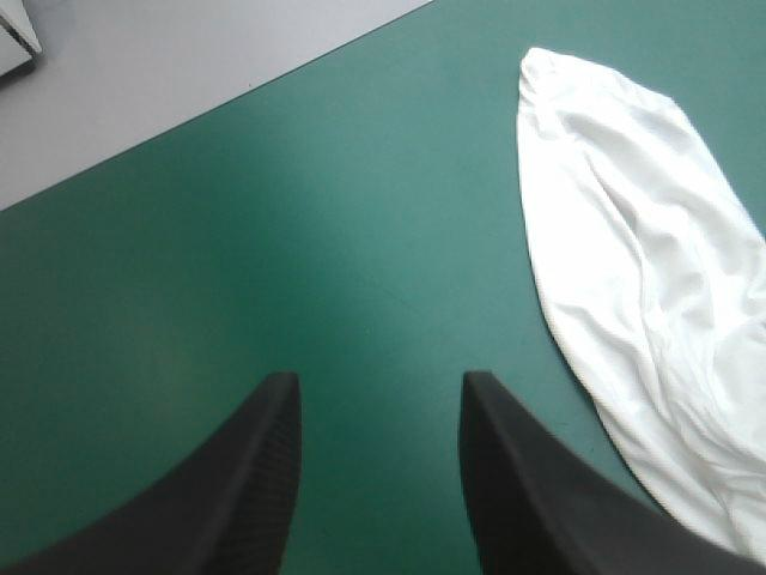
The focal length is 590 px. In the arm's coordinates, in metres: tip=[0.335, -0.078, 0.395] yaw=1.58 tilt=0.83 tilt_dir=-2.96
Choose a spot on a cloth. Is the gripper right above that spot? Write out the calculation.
Cloth: pixel (648, 250)
Where the gripper would land: (474, 504)
Offset right in the picture ≈ 0.145 m
Offset up in the picture ≈ 0.171 m
Picture right, in the arm's axes = (cos(yaw), sin(yaw)) = (cos(1.58), sin(1.58)) = (-0.009, 1.000)
Picture up, in the arm's axes = (-sin(yaw), cos(yaw)) = (-1.000, -0.009)
Move = offset right × picture right + offset up × picture up = 0.145 × (-0.009, 1.000) + 0.171 × (-1.000, -0.009) = (-0.172, 0.143) m
New position = tip + move = (0.335, -0.078) + (-0.172, 0.143) = (0.163, 0.065) m
Distance to move = √((-0.172)² + 0.143²) = 0.224 m
Lined up (within 0.02 m)? 0.224 ≥ 0.02, so no
